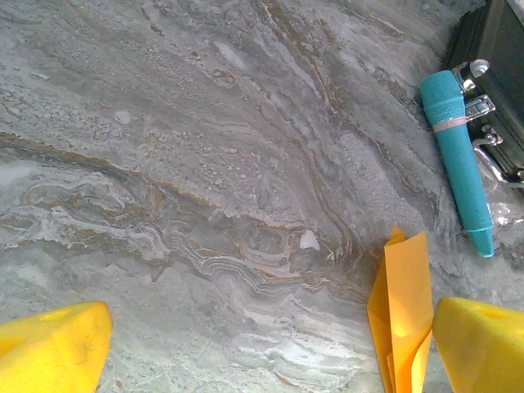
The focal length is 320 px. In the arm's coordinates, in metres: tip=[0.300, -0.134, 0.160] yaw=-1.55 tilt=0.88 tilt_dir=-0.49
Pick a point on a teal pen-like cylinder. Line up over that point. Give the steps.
Teal pen-like cylinder: pixel (458, 164)
Where the gripper would land: (159, 302)
Offset right in the image ≈ 0.338 m
Offset up in the image ≈ 0.158 m
Image right, in the arm's axes = (cos(yaw), sin(yaw)) = (cos(-1.55), sin(-1.55)) = (0.021, -1.000)
Image up, in the arm's axes = (-sin(yaw), cos(yaw)) = (1.000, 0.021)
Move = offset right × image right + offset up × image up = 0.338 × (0.021, -1.000) + 0.158 × (1.000, 0.021) = (0.165, -0.335) m
New position = tip + move = (0.300, -0.134) + (0.165, -0.335) = (0.465, -0.469) m
Distance to move = √(0.165² + (-0.335)²) = 0.373 m
Lined up to begin with (within 0.02 m)? 0.373 ≥ 0.02, so no
